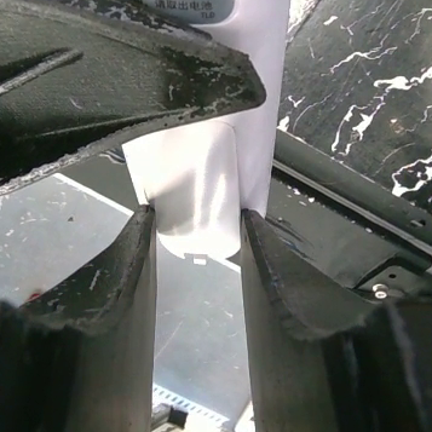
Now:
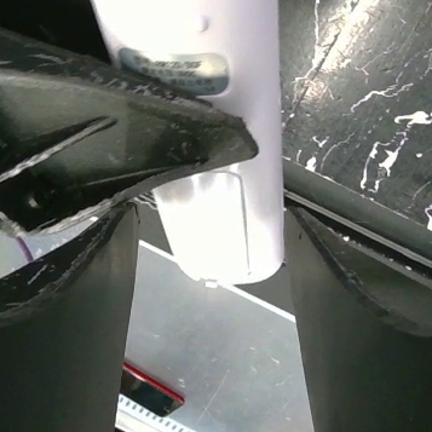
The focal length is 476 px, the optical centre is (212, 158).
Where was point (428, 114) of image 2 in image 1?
[408, 80]
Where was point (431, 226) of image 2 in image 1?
[396, 191]
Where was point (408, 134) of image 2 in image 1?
[385, 99]
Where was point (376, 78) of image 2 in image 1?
[361, 38]
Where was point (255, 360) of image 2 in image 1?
[209, 313]
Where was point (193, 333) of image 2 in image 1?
hidden
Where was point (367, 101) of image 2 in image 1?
[348, 62]
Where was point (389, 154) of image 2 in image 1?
[363, 118]
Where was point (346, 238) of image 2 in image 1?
[311, 200]
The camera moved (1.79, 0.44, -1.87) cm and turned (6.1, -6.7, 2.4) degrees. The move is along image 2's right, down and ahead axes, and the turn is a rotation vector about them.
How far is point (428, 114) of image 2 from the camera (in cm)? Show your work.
In image 1: (408, 80)
Lens distortion: small
Without the rotation = (408, 80) rotated by (-6.1, 6.7, -2.4) degrees = (471, 119)
Shift in x = 471 - 428 = 43 px
Pixels from centre = 471 - 212 = 259 px
Depth = (focal length * move right - pixels from centre * move ahead) / shift = (476 * 1.79 - 259 * (-1.87)) / 43 = (852.04 - (-484.33)) / 43 = 1336.37 / 43 = 31.1 cm
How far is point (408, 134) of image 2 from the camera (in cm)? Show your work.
In image 1: (385, 99)
Lens distortion: small
Without the rotation = (385, 99) rotated by (-6.1, 6.7, -2.4) degrees = (448, 140)
Shift in x = 448 - 408 = 40 px
Pixels from centre = 448 - 212 = 236 px
Depth = (focal length * move right - pixels from centre * move ahead) / shift = (476 * 1.79 - 236 * (-1.87)) / 40 = (852.04 - (-441.32)) / 40 = 1293.36 / 40 = 32.3 cm
